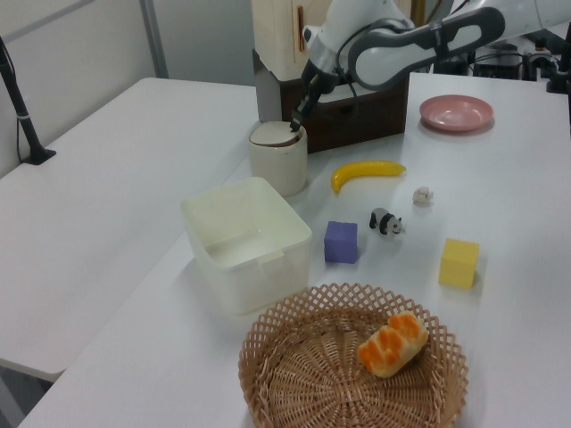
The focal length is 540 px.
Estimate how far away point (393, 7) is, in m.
0.977
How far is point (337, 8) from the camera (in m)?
0.984
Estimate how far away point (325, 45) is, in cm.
103.1
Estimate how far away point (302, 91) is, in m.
1.137
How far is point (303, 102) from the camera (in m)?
1.119
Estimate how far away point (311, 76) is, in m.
1.087
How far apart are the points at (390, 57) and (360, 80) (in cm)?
6.9
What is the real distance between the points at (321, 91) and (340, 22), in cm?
15.3
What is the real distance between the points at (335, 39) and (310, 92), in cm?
12.7
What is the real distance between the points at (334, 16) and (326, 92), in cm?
16.1
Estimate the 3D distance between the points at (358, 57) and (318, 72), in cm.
15.7
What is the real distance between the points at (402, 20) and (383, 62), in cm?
12.4
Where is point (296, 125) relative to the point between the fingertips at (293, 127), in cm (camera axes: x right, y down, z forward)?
0.6, -0.2, -2.4
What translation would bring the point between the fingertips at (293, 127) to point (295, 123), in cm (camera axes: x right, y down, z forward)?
0.4, -0.6, -2.6
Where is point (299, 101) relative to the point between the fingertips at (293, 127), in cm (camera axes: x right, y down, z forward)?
1.0, -4.6, -6.7
